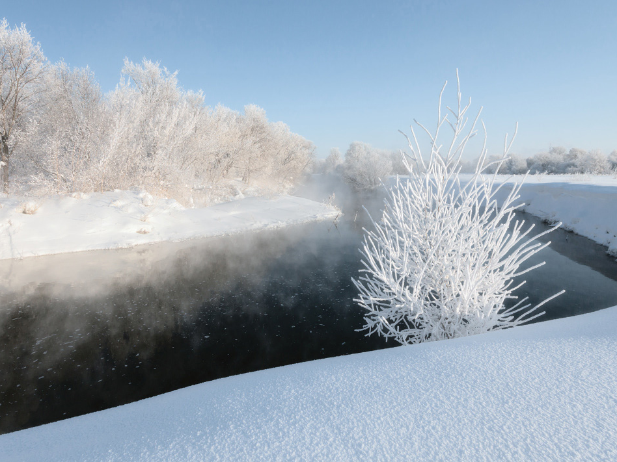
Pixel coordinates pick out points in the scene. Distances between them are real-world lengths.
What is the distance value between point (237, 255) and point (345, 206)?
44.3 ft

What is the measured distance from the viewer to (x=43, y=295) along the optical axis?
692 centimetres

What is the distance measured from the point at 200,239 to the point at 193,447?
11.7 meters

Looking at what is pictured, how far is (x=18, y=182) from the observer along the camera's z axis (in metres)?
12.5

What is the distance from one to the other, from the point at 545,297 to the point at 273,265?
21.3ft

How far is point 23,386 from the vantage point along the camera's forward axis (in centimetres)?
414

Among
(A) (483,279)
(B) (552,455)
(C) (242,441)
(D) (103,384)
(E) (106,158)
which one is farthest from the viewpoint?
(E) (106,158)

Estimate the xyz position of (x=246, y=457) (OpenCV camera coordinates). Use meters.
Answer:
(-0.23, 0.86, 1.20)

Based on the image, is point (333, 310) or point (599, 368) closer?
point (599, 368)

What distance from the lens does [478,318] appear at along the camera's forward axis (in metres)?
3.50

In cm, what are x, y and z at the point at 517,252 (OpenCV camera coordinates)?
(220, 23, 332)

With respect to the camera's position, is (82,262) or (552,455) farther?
(82,262)

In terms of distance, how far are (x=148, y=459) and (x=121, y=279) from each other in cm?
778

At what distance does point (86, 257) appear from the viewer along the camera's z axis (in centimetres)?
974

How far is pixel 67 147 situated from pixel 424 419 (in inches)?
662

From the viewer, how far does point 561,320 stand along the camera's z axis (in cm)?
278

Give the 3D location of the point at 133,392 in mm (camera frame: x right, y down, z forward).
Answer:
(-2203, 2034, 4028)

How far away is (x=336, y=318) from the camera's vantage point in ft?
19.6

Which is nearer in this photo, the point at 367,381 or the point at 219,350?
the point at 367,381

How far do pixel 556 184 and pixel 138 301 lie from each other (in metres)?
20.0

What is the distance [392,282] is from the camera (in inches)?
140

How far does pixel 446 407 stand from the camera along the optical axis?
139 centimetres

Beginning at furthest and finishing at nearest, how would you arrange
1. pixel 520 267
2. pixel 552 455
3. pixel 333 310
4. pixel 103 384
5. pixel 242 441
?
1. pixel 520 267
2. pixel 333 310
3. pixel 103 384
4. pixel 242 441
5. pixel 552 455
